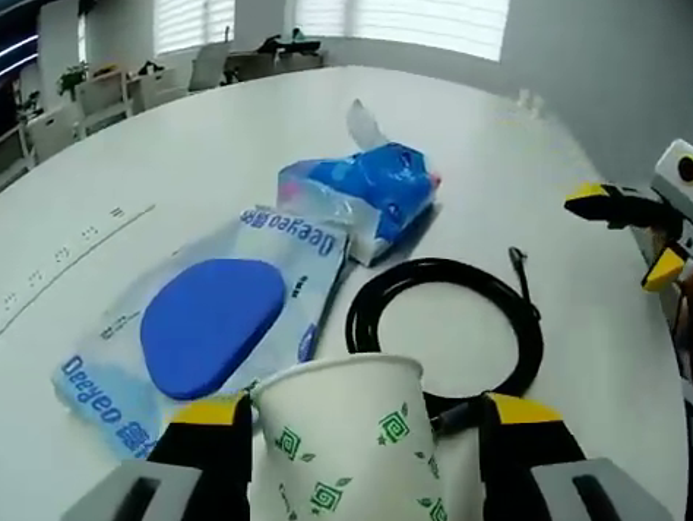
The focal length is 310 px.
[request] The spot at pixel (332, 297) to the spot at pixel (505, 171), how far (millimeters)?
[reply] 376 millimeters.
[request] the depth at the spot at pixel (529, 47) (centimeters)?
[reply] 130.2 centimeters.
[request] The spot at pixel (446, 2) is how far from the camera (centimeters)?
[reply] 139.9 centimeters.
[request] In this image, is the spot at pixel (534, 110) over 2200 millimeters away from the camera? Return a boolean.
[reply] False
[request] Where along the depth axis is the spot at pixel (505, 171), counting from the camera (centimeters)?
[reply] 43.1 centimeters.
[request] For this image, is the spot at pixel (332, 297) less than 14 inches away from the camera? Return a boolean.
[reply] True
